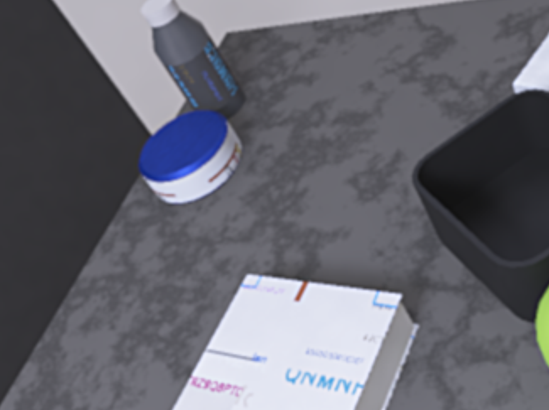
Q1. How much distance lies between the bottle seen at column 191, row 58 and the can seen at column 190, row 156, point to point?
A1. 92 mm

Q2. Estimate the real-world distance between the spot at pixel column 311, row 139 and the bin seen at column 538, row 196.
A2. 215 mm

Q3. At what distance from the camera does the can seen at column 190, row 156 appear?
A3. 696 mm

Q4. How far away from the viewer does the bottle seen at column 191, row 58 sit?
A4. 726 mm

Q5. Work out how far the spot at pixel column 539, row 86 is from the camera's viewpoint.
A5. 601 mm

